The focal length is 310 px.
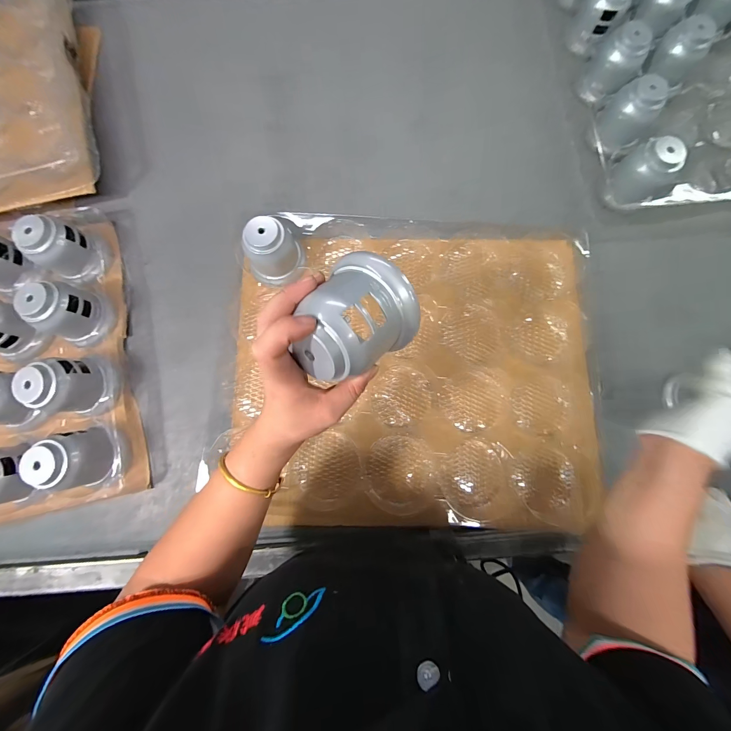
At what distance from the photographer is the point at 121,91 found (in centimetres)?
58.1

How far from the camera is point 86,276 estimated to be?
47.4 centimetres

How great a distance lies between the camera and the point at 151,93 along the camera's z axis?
579 mm

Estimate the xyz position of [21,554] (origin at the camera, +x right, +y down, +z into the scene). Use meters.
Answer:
(-0.493, 0.270, 0.447)

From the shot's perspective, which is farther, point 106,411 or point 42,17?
point 42,17

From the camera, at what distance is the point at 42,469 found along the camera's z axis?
384 millimetres

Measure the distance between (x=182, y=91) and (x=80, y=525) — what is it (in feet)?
2.474

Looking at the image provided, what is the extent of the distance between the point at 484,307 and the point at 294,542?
46.2 centimetres

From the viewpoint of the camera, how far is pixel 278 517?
45.6cm

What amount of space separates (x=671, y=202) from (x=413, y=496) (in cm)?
62.1

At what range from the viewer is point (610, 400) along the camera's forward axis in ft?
1.599

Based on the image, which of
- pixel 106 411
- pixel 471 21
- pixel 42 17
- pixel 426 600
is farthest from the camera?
pixel 471 21

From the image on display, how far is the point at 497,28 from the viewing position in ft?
2.062

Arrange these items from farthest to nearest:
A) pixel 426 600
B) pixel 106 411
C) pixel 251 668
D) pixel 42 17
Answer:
pixel 42 17 → pixel 106 411 → pixel 426 600 → pixel 251 668

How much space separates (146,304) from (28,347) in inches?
7.14

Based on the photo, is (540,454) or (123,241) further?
(123,241)

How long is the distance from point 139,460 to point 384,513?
37.1 centimetres

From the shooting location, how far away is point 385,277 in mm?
234

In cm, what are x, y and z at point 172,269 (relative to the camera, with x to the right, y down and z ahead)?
(-31.5, -15.6, 50.7)

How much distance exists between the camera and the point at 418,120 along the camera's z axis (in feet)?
1.975

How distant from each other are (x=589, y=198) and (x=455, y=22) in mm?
462

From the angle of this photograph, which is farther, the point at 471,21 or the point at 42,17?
the point at 471,21

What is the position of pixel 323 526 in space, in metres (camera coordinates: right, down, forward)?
(-0.062, 0.238, 0.460)
